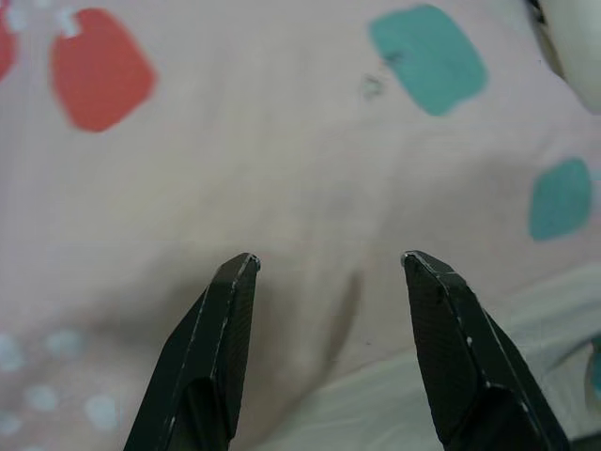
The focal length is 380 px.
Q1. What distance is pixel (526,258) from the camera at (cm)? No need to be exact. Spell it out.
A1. twenty centimetres

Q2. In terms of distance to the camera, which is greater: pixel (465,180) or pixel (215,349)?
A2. pixel (465,180)

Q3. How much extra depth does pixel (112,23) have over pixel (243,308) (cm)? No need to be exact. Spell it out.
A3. six centimetres

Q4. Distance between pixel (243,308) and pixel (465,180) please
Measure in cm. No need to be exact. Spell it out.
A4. twelve centimetres

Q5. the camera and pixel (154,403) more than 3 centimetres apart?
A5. yes

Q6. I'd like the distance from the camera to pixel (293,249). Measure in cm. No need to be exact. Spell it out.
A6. fifteen centimetres

